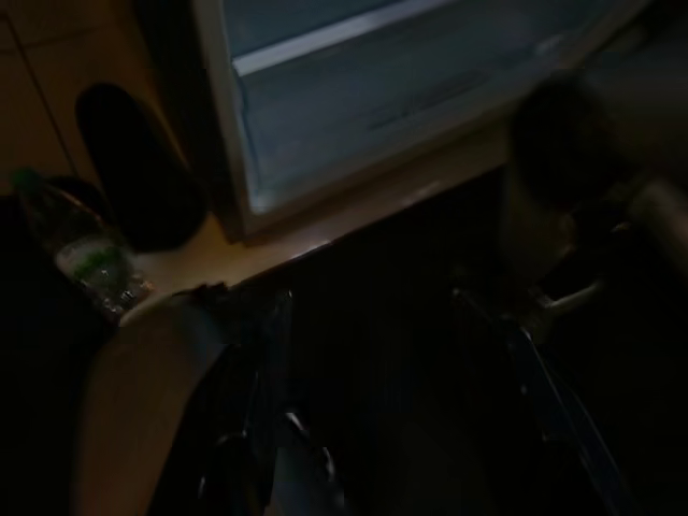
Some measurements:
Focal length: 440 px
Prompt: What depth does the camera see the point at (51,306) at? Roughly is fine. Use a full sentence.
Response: Along the camera's viewing axis, the point at (51,306) is 0.47 m out.

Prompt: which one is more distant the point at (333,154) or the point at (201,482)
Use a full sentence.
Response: In terms of distance to the camera, between the point at (333,154) and the point at (201,482) the larger belongs to the point at (333,154).

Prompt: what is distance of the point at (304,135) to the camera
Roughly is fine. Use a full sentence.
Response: From the look of it, the point at (304,135) is 0.40 m from the camera.

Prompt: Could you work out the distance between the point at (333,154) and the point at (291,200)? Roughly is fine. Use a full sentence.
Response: The straight-line distance between the point at (333,154) and the point at (291,200) is 0.07 m.

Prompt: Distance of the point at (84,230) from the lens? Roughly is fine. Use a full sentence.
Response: The camera sees the point at (84,230) at a depth of 0.48 m.

